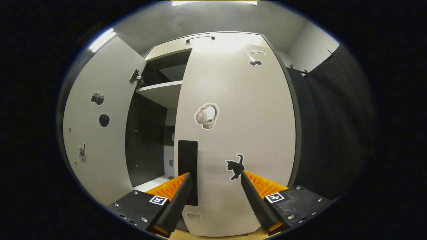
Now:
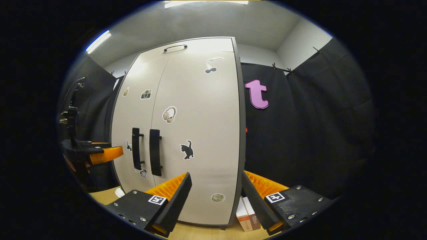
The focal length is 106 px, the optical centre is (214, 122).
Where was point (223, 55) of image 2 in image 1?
[261, 49]
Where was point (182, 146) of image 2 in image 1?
[230, 162]
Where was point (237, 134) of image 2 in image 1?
[295, 142]
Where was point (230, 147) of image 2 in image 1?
[288, 158]
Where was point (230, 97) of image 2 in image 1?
[284, 96]
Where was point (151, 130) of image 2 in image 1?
[181, 142]
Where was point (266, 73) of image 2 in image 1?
hidden
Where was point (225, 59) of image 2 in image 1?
[265, 53]
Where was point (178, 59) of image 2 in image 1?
[208, 49]
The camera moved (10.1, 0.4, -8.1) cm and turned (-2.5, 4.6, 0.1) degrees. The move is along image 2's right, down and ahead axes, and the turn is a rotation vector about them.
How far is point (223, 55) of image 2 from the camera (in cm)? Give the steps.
Match in image 1: (261, 49)
Lens distortion: too large to triangulate
Estimated depth ≈ 32.2 cm
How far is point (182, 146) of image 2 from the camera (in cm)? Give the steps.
Match in image 1: (230, 162)
Lens distortion: too large to triangulate
Estimated depth ≈ 27.1 cm
